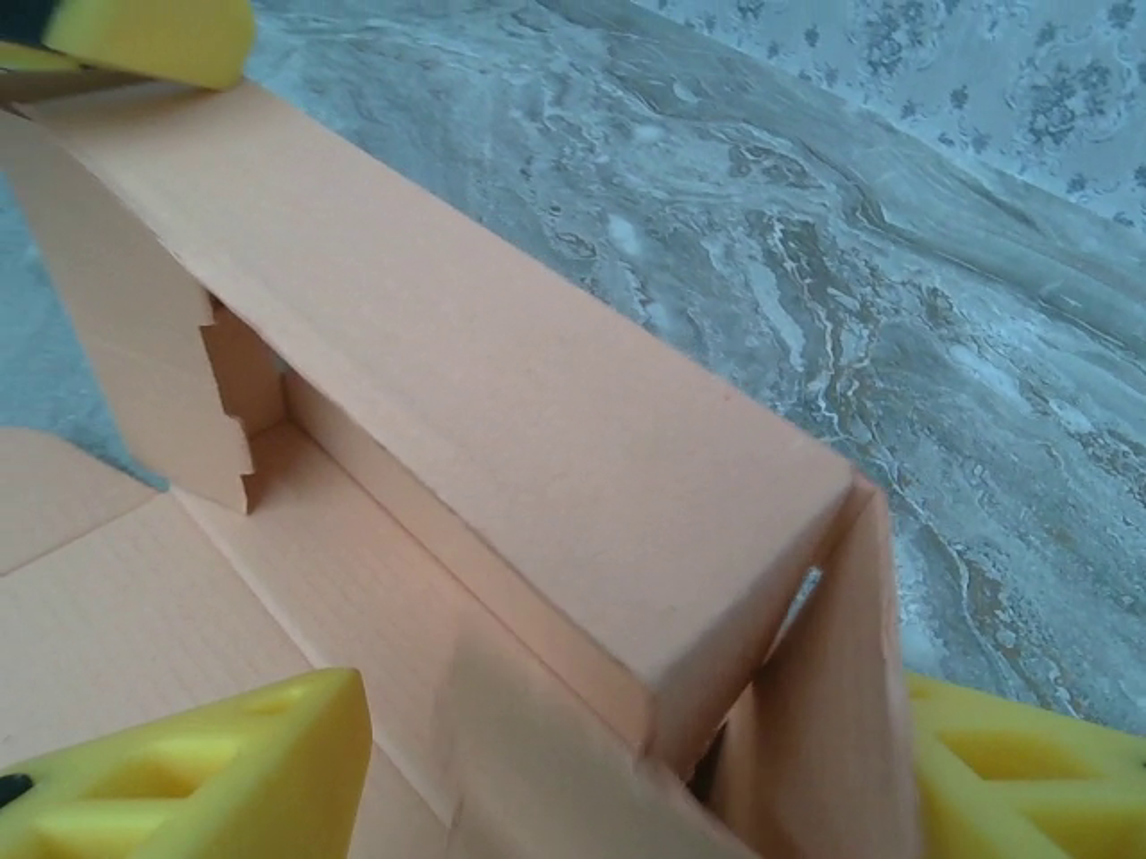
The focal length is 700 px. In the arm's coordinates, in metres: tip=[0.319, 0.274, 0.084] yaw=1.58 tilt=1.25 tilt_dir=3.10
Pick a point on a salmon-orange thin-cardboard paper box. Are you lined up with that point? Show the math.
Salmon-orange thin-cardboard paper box: pixel (475, 451)
Going straight down, the gripper lands at: (583, 694)
Error right in the image ≈ -0.016 m
Error up in the image ≈ 0.013 m
Image right, in the arm's axes = (cos(yaw), sin(yaw)) = (cos(1.58), sin(1.58)) = (-0.009, 1.000)
Image up, in the arm's axes = (-sin(yaw), cos(yaw)) = (-1.000, -0.009)
Move = error right · image right + error up · image up = -0.016 · (-0.009, 1.000) + 0.013 · (-1.000, -0.009) = (-0.013, -0.016) m
New position = tip + move = (0.319, 0.274) + (-0.013, -0.016) = (0.306, 0.258) m
Distance to move = √((-0.013)² + (-0.016)²) = 0.021 m
Lined up (within 0.02 m)? 0.021 ≥ 0.02, so no
